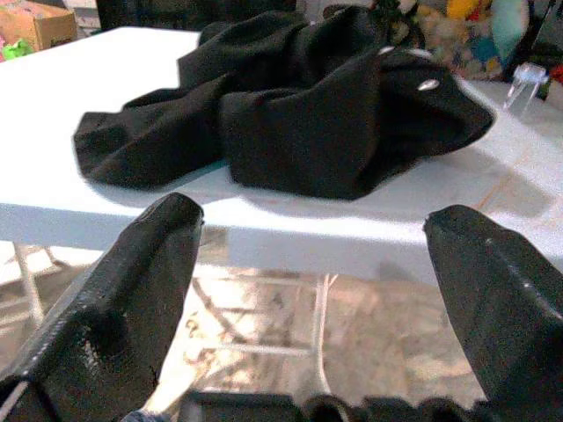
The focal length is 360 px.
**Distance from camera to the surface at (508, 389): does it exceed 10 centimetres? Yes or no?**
no

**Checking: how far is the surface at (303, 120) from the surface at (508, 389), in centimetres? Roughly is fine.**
approx. 19 centimetres

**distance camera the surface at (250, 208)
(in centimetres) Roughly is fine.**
approx. 26 centimetres

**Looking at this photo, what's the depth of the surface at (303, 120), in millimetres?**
approx. 236 millimetres

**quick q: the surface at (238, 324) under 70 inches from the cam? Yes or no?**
yes

